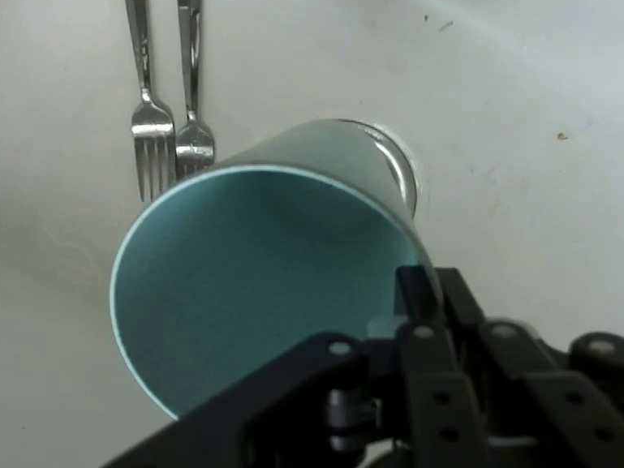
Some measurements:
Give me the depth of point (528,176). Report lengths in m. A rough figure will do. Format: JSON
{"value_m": 0.44}
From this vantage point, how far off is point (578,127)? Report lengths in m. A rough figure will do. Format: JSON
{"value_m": 0.43}
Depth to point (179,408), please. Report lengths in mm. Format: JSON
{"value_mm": 173}
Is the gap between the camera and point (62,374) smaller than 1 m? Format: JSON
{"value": true}
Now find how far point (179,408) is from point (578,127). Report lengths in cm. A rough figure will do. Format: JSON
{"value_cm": 37}
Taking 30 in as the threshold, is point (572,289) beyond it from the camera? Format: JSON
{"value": false}
